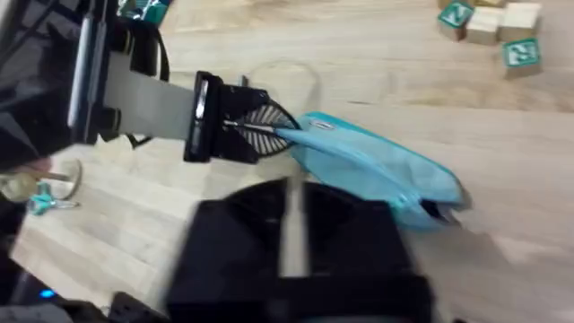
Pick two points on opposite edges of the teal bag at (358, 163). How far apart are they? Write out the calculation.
Physical size ≈ 17.8 cm
Edges: (290, 129), (442, 205)
Size in the image = √((442 - 290)² + (205 - 129)²) = 170 px
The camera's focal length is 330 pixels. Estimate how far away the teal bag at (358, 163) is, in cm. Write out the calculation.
Depth = focal length · physical size / size in the image = 330 · 17.8 / 170 = 34.6 cm
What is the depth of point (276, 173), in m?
0.487
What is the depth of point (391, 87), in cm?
43.3
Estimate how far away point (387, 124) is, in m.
0.422
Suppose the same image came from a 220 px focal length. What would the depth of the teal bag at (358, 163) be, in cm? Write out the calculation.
Depth = focal length · physical size / size in the image = 220 · 17.8 / 170 = 23.0 cm
